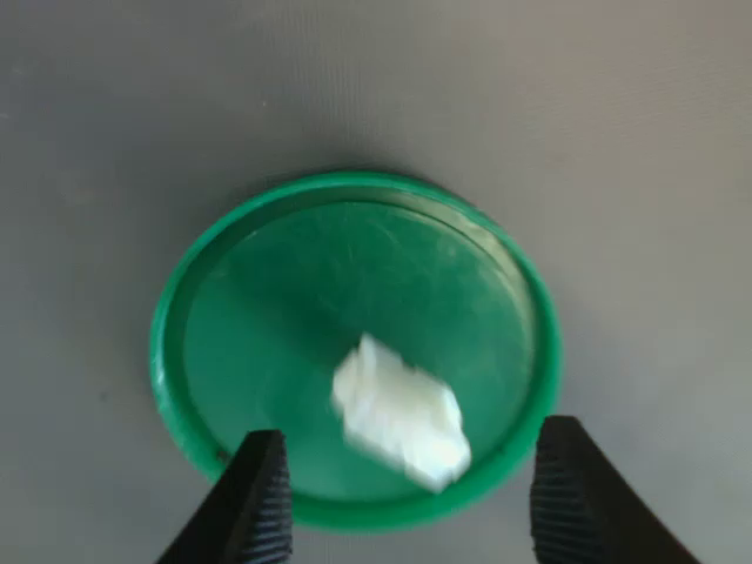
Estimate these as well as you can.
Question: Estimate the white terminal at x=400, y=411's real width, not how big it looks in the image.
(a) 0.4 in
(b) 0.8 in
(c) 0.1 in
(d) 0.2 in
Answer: (b) 0.8 in

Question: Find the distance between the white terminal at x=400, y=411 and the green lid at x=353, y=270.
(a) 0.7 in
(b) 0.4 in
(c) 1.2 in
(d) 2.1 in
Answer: (c) 1.2 in

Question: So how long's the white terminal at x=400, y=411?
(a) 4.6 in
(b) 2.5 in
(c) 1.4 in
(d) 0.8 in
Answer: (c) 1.4 in

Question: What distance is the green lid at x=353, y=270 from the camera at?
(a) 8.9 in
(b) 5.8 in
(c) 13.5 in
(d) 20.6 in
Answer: (b) 5.8 in

